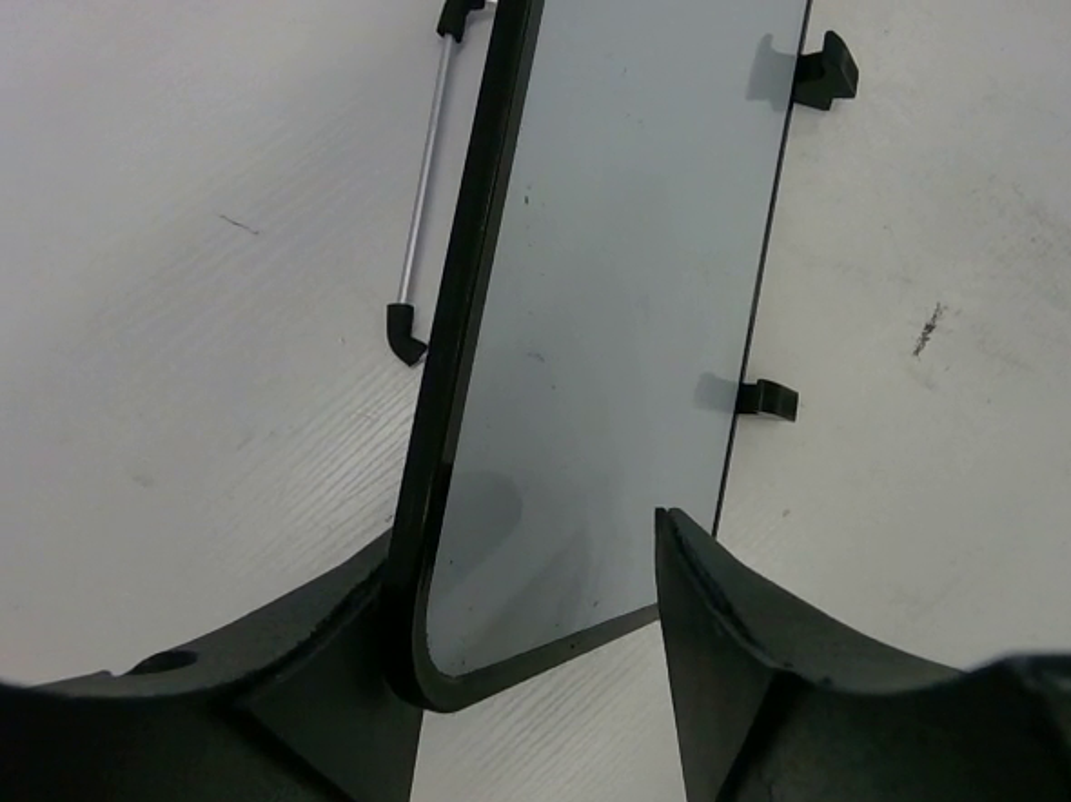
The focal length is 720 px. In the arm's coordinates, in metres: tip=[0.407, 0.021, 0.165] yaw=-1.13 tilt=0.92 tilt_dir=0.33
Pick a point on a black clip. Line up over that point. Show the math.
Black clip: at (825, 73)
Where the gripper would land: (551, 523)
Gap right in the image: about 0.122 m
Gap up in the image: about 0.175 m
Image right, in the arm's axes = (cos(yaw), sin(yaw)) = (cos(-1.13), sin(-1.13)) = (0.427, -0.904)
Image up, in the arm's axes = (-sin(yaw), cos(yaw)) = (0.904, 0.427)
Move = gap right * image right + gap up * image up = 0.122 * (0.427, -0.904) + 0.175 * (0.904, 0.427) = (0.210, -0.036) m
Goal = tip + move = (0.407, 0.021) + (0.210, -0.036) = (0.617, -0.015) m
Length of the move = sqrt(0.210^2 + (-0.036)^2) = 0.213 m
Lined up before the move (within 0.02 m)? 0.213 >= 0.02, so no
